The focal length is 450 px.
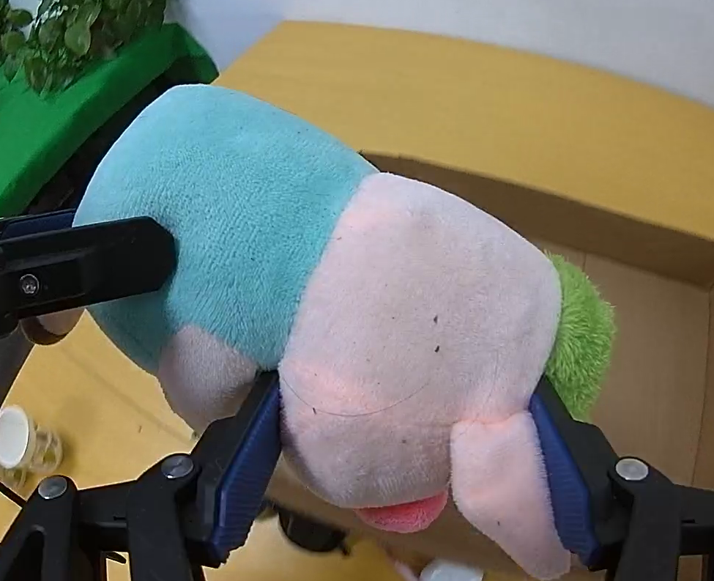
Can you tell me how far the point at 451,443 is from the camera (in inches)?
3.80

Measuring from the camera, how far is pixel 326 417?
9.6 cm

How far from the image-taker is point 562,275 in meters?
0.113

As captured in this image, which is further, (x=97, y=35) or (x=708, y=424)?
(x=97, y=35)

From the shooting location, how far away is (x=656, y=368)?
379 millimetres

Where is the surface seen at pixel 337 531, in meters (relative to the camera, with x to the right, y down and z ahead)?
(-0.021, 0.212, 0.356)

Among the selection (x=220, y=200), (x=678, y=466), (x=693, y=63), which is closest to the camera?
(x=220, y=200)

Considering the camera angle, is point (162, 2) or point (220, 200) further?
point (162, 2)

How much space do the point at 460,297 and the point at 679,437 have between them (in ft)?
1.324

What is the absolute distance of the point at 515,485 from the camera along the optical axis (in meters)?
0.084

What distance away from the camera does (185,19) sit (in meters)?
0.958

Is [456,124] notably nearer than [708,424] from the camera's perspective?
No

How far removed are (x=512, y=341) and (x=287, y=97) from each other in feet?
2.292

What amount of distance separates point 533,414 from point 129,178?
0.113 m

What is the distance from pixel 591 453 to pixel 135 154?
127 mm

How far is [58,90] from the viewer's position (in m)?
0.906

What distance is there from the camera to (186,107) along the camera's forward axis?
11.1cm

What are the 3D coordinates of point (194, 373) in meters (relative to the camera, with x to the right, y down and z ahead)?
(-0.042, 0.022, 0.109)

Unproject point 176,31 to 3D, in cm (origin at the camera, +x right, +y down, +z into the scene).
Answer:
(-50.1, -67.1, 98.6)

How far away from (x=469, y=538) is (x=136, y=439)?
13.72 inches

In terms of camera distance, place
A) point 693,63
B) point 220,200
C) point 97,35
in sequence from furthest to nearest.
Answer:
1. point 97,35
2. point 693,63
3. point 220,200

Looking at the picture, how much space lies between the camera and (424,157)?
57.6 centimetres

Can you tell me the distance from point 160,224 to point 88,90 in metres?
1.074
